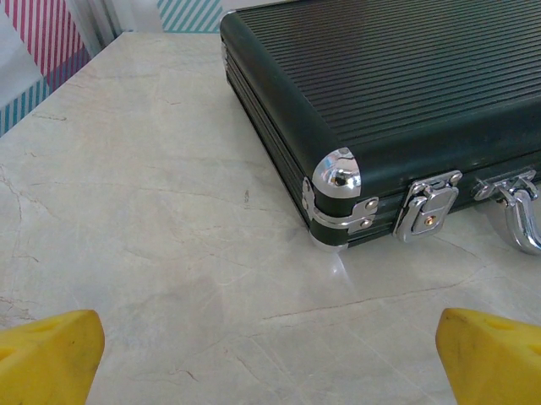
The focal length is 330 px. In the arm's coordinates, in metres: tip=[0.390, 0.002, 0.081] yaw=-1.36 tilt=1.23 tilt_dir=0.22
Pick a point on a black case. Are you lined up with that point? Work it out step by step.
Black case: pixel (406, 94)
Going straight down, the gripper lands at: (272, 393)
Gap right in the image ≈ 0.070 m
Gap up in the image ≈ 0.116 m
Image right, in the arm's axes = (cos(yaw), sin(yaw)) = (cos(-1.36), sin(-1.36)) = (0.209, -0.978)
Image up, in the arm's axes = (-sin(yaw), cos(yaw)) = (0.978, 0.209)
Move = gap right · image right + gap up · image up = 0.070 · (0.209, -0.978) + 0.116 · (0.978, 0.209) = (0.128, -0.044) m
Goal = tip + move = (0.390, 0.002) + (0.128, -0.044) = (0.518, -0.042) m
Length of the move = √(0.128² + (-0.044)²) = 0.135 m
Lined up (within 0.02 m)? 0.135 ≥ 0.02, so no
